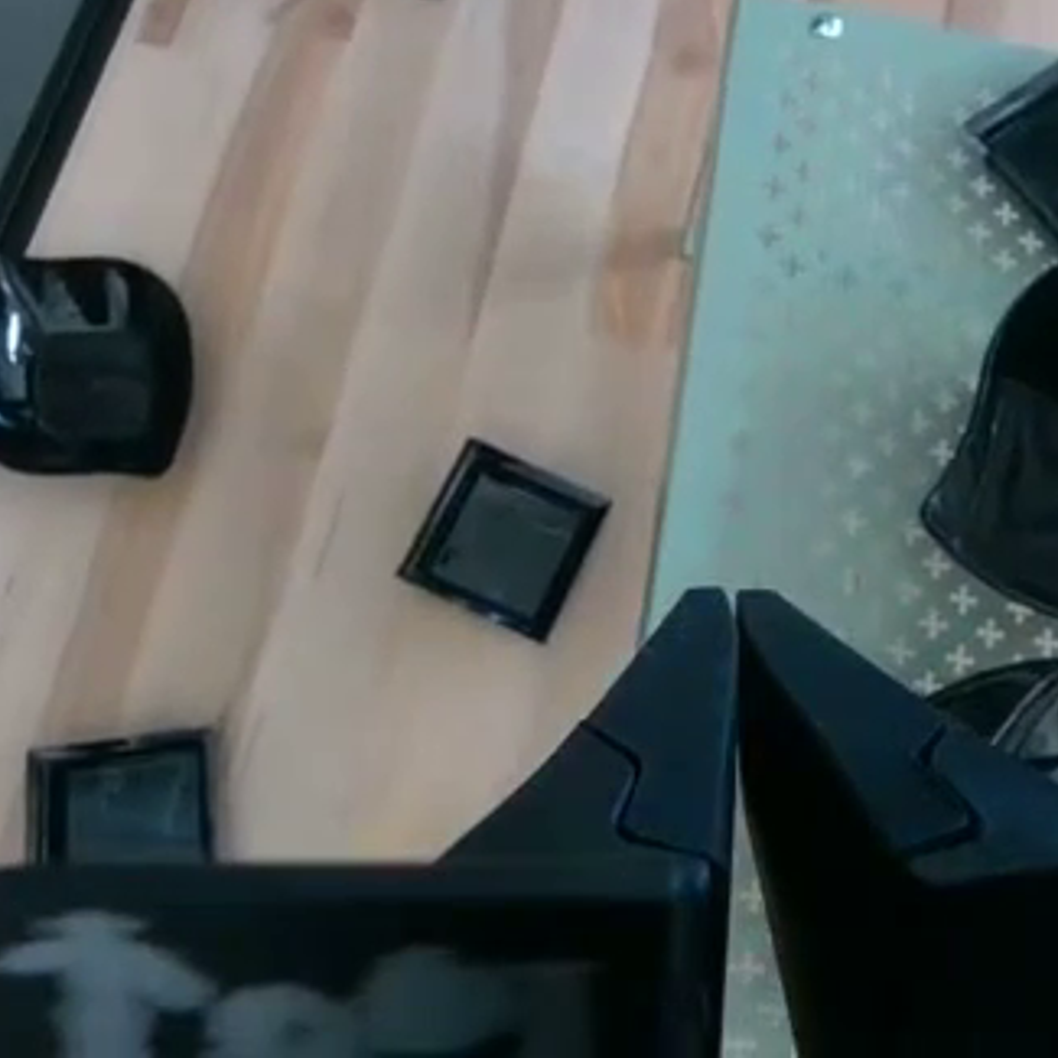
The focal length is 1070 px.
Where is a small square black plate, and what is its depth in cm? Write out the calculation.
Pixel: (499, 551)
Edges: (433, 505), (574, 571)
Span in pixels = √((574 - 433)² + (571 - 505)²) = 156 px
Real span ≈ 6.0 cm
Depth = focal length · real span / span in pixels = 1070 · 6.0 / 156 = 41.2 cm
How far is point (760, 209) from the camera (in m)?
0.307
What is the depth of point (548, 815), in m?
0.062
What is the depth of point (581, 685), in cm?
40.9
